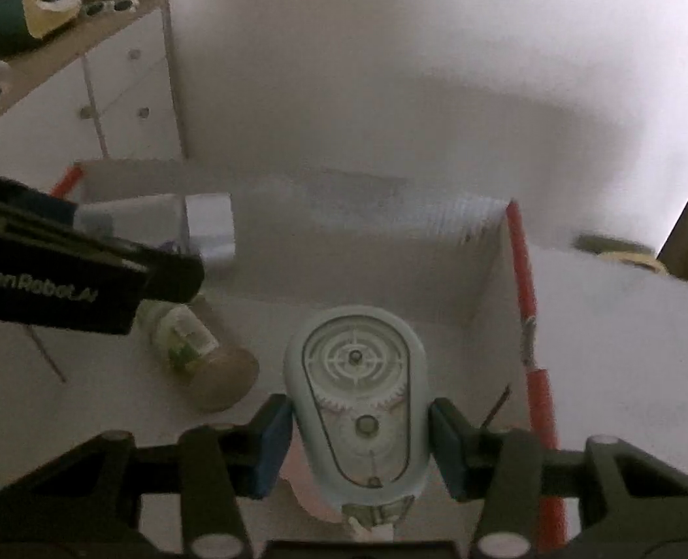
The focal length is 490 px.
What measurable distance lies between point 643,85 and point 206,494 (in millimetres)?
1072

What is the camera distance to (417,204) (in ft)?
0.881

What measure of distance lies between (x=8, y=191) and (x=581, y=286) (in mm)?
384

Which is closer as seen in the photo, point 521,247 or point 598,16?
point 521,247

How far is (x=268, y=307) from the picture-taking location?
0.328m

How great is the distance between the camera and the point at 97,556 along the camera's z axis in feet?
0.175

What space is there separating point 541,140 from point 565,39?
0.241 meters

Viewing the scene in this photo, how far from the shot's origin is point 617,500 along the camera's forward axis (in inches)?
2.61

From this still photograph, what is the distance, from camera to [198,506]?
71 mm

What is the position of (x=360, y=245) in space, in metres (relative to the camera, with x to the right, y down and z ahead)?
(0.010, -0.021, 0.294)

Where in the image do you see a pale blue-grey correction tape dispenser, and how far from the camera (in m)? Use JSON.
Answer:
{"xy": [356, 403], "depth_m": 0.146}

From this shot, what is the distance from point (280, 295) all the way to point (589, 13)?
0.836 meters

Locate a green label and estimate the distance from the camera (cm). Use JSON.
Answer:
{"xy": [196, 348], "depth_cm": 25.5}

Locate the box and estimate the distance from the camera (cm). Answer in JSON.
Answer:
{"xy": [526, 318], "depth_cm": 20.3}

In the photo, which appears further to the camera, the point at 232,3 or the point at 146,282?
the point at 232,3

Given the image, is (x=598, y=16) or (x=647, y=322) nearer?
(x=647, y=322)

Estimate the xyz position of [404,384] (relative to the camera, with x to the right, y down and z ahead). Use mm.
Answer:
(19, 33, 149)

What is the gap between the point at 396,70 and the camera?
3.043 ft

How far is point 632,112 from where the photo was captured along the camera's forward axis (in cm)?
86.0

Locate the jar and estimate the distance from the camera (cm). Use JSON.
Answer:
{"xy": [203, 233], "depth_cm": 18.7}

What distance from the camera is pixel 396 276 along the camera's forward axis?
1.007ft

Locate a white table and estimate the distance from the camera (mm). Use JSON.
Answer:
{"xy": [667, 369], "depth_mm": 302}
